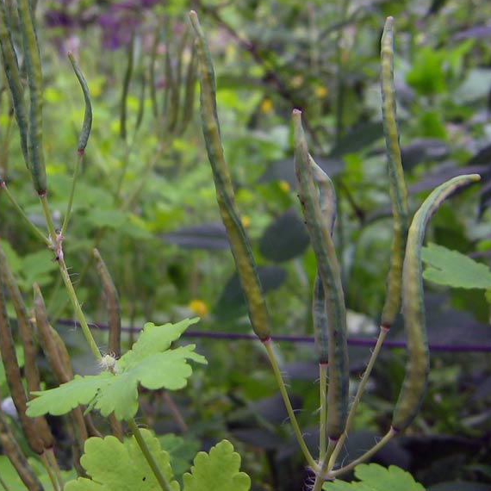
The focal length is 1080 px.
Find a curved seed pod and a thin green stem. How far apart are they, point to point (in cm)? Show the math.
Curved seed pod: pixel (328, 282), depth ≈ 14.7 cm
Thin green stem: pixel (361, 388), depth ≈ 14.7 cm
Gap in the image plane ≈ 1.5 cm
Depth gap = 14.7 − 14.7 = 0.0 cm
Distance = √(gap in the image plane² + depth gap²) = √(1.5² + 0.0²) = 1.5 cm
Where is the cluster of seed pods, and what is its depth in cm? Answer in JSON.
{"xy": [328, 267], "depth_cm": 14.7}
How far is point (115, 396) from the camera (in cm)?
14.4
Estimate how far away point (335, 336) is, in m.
0.148
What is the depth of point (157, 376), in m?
0.145
